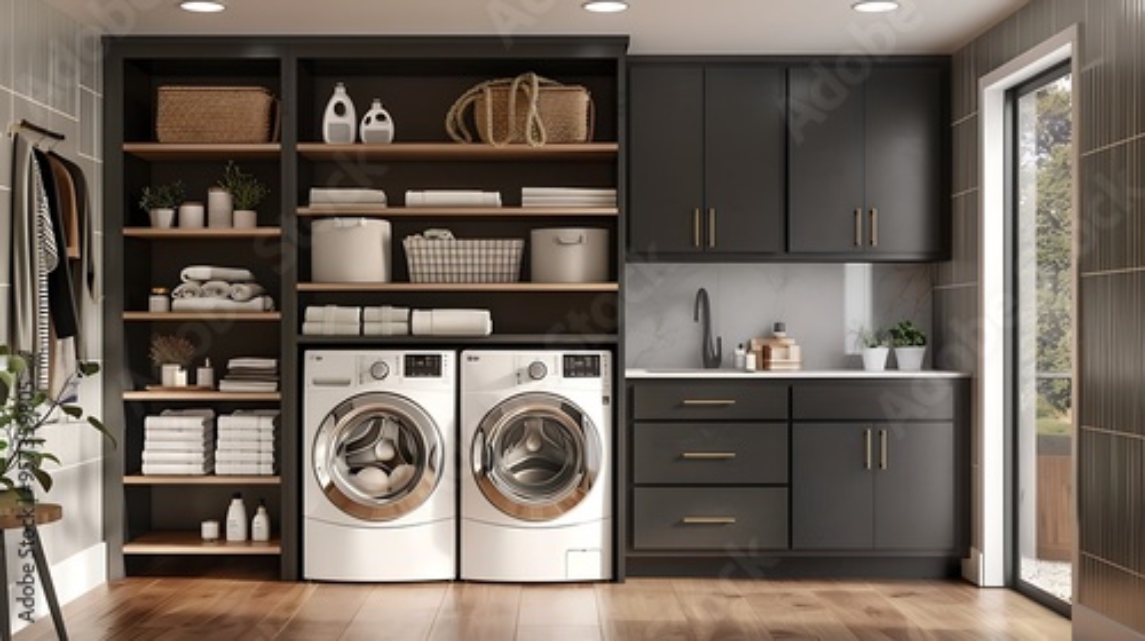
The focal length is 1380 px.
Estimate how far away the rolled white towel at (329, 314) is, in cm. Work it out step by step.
Edges: (304, 313), (361, 313)
True size ≈ 23.5 cm
Size in the image = 361 - 304 = 57 px
Depth = focal length * true size / size in the image = 1380 * 23.5 / 57 = 568.9 cm
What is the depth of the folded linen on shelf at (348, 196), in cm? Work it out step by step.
Edges: (309, 197), (387, 197)
True size ≈ 32.6 cm
Size in the image = 387 - 309 = 78 px
Depth = focal length * true size / size in the image = 1380 * 32.6 / 78 = 576.8 cm
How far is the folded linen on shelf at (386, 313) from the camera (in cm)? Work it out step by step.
Edges: (362, 313), (409, 313)
True size ≈ 19.5 cm
Size in the image = 409 - 362 = 47 px
Depth = focal length * true size / size in the image = 1380 * 19.5 / 47 = 572.6 cm
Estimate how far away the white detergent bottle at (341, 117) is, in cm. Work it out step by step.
Edges: (339, 82), (339, 144)
True size ≈ 26.1 cm
Size in the image = 144 - 82 = 62 px
Depth = focal length * true size / size in the image = 1380 * 26.1 / 62 = 580.9 cm
